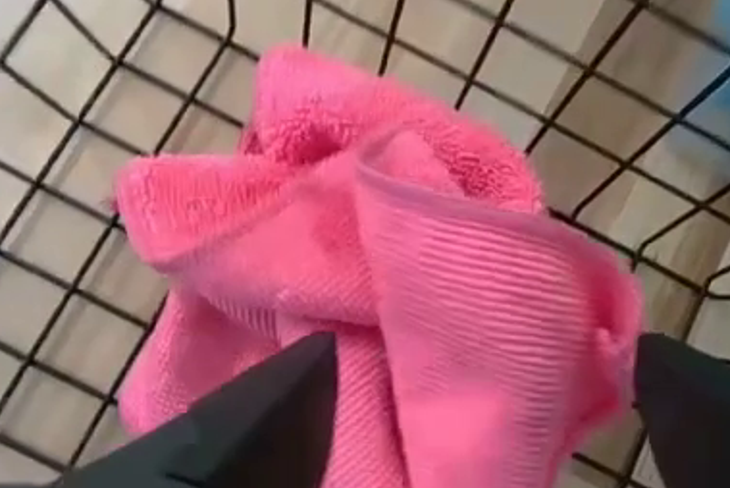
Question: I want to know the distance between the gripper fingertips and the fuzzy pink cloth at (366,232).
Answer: 2.3 in

